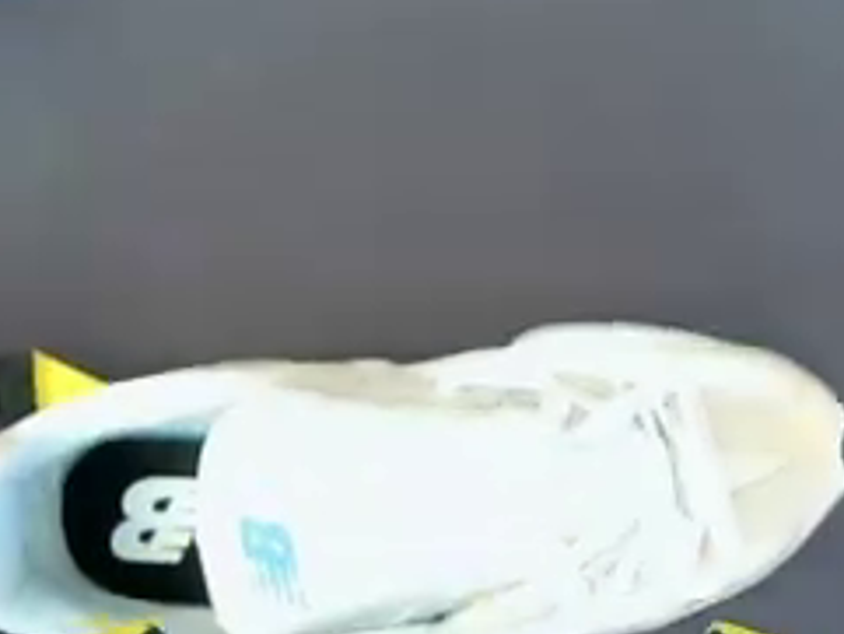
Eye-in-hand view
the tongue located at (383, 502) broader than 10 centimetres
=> no
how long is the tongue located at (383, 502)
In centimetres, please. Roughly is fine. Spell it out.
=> nine centimetres
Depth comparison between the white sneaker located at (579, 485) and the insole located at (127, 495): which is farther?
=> the insole
